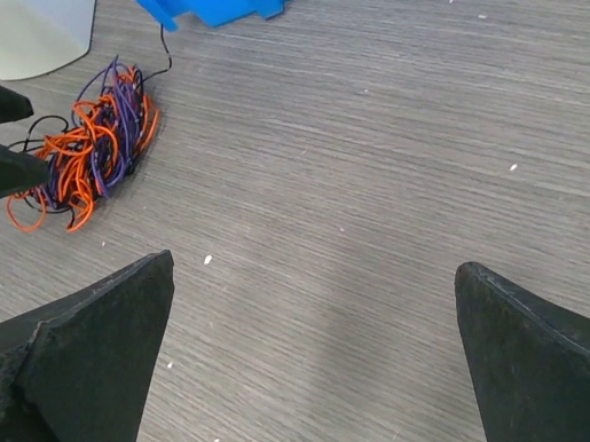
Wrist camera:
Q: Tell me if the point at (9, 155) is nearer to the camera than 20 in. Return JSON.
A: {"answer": true}
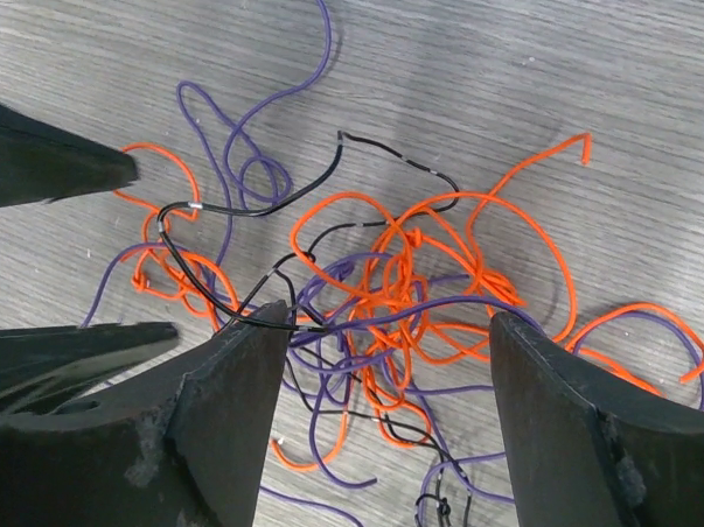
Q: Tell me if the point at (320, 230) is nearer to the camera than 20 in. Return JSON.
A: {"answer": true}
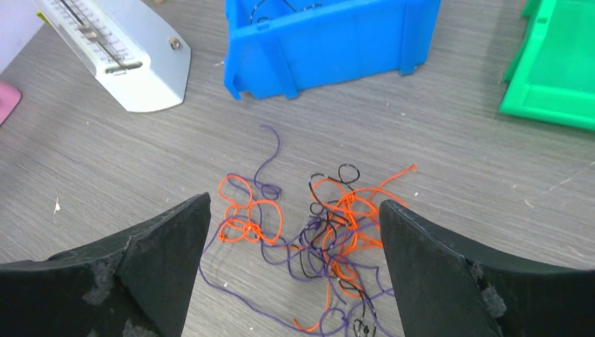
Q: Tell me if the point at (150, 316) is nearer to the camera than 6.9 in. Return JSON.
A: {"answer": true}
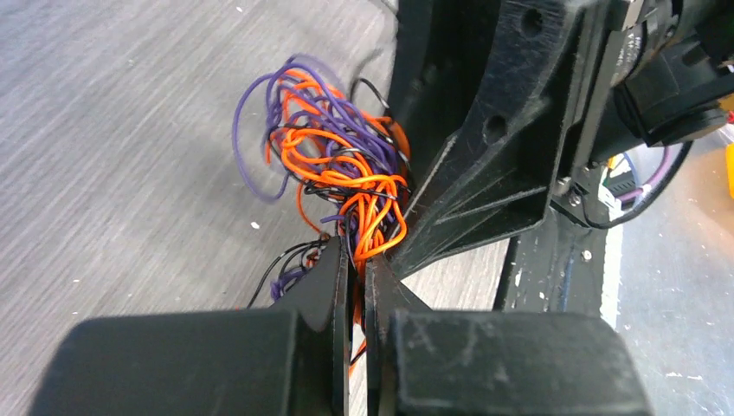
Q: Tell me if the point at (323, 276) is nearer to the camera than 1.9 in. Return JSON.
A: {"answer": false}
